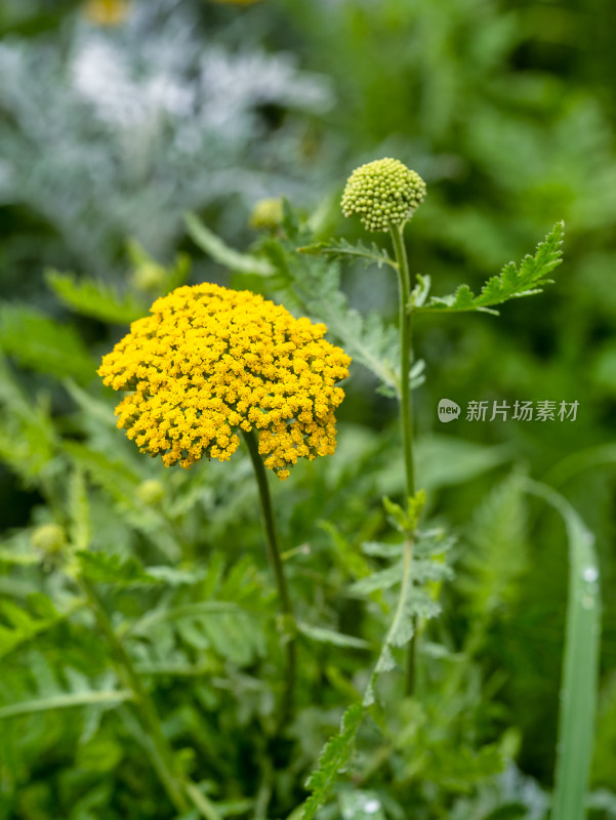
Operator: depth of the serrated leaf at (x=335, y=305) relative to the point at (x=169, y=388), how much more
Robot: 0.056 m.
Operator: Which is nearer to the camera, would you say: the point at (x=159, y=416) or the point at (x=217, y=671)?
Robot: The point at (x=159, y=416).
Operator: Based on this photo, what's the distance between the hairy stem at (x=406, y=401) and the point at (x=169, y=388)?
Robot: 0.077 m.
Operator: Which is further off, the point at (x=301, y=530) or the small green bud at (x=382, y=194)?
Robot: The point at (x=301, y=530).
